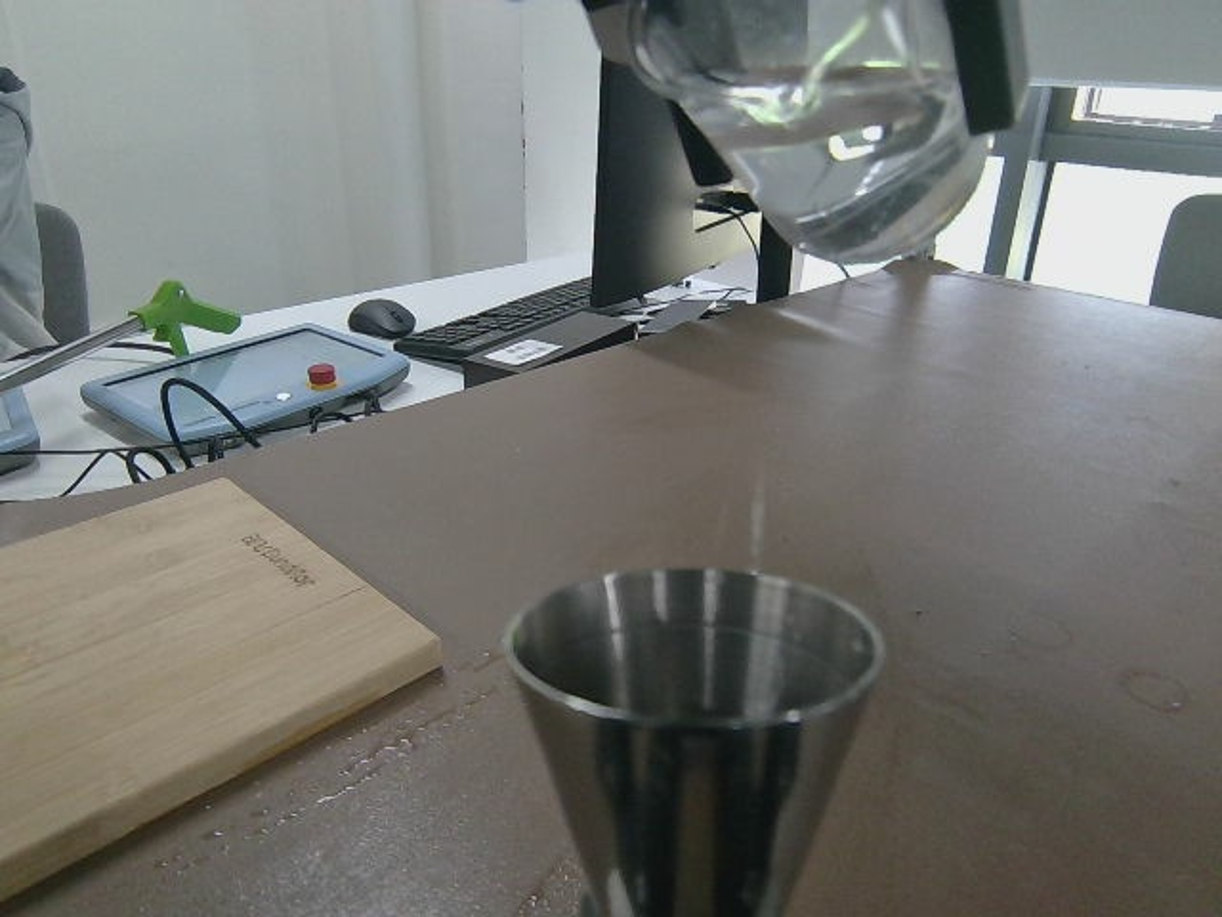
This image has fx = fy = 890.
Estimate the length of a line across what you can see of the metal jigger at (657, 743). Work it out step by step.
Actual size ≈ 3.5 cm
Edges: (541, 743), (848, 743)
Size in pixels = 848 - 541 = 307 px
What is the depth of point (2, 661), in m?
0.40
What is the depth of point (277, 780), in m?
0.36
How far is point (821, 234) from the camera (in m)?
0.19
